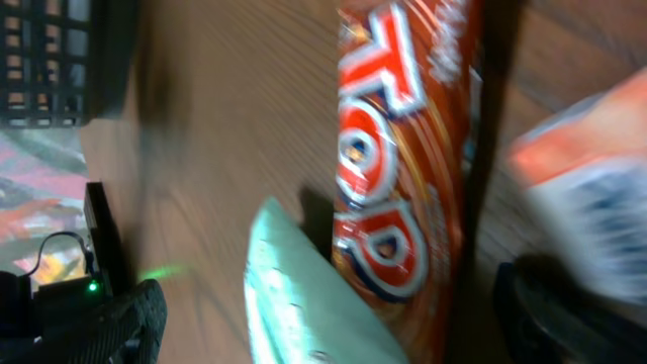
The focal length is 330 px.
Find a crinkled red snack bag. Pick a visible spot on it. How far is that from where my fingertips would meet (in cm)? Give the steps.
Where the fingertips would meet: pixel (319, 301), depth ≈ 9.5 cm
Crinkled red snack bag: pixel (407, 39), depth ≈ 8.9 cm
Forward = object depth - fingertip depth = 8.9 - 9.5 = -0.6 cm
Right of the fingertips ≈ 2.4 cm
Down from the fingertips ≈ -7.3 cm
Distance = √(forward² + right² + down²) = √((-0.6)² + 2.4² + (-7.3)²) = 7.7 cm
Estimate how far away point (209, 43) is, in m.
0.232
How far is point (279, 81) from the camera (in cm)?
17.4
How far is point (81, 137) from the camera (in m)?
0.662
